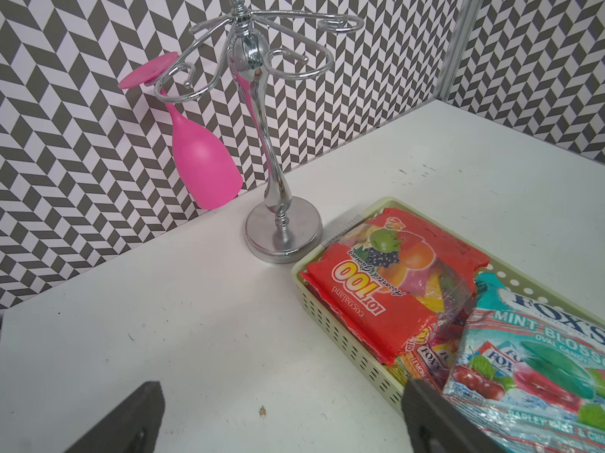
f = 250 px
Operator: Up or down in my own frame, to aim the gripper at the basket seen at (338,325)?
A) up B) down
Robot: B) down
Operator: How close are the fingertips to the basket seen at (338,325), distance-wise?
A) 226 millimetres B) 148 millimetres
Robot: A) 226 millimetres
